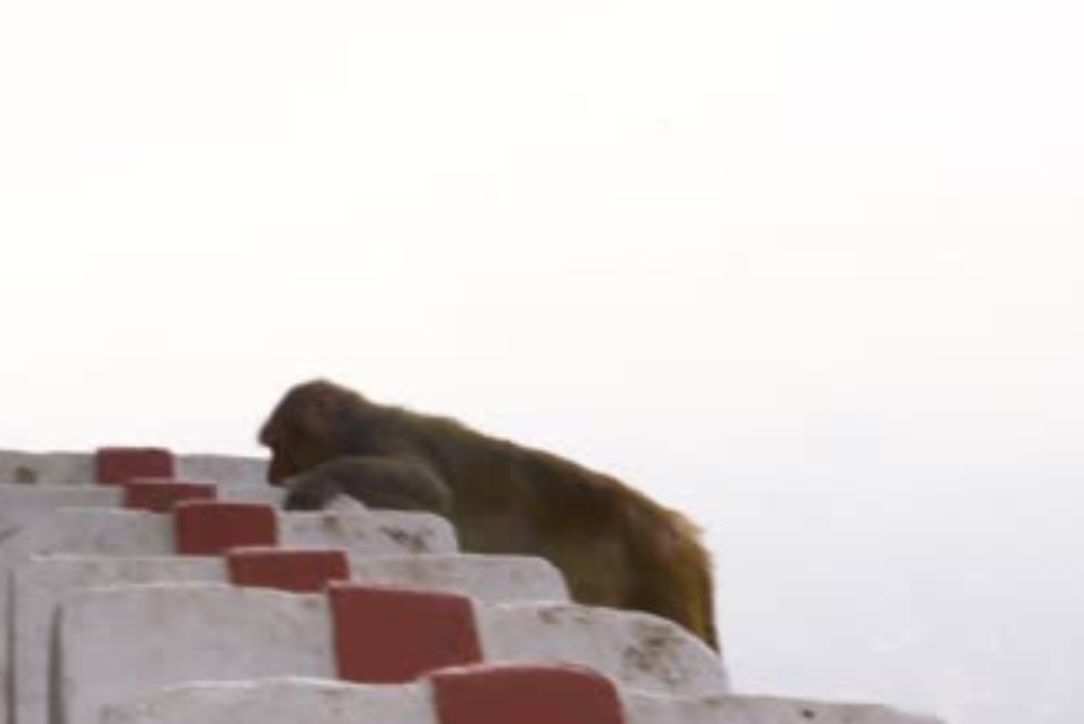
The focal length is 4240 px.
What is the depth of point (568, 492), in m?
4.764
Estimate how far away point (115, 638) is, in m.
2.700
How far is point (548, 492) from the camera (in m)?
4.754
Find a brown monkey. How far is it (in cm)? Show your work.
Pixel: (491, 498)
Edge pixels: (271, 415), (712, 582)
Apparent span = sqrt((712 - 271)^2 + (582 - 415)^2) = 472 px
Physical span ≈ 52.0 cm
Depth = focal length * physical span / apparent span = 4240 * 52.0 / 472 = 467.1 cm
